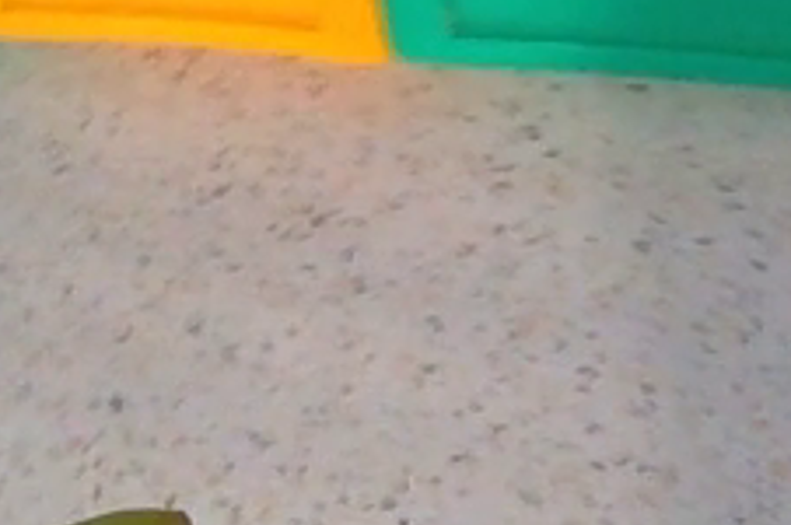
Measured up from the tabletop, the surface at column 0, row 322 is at 0 inches.
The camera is 12 inches above the tabletop.
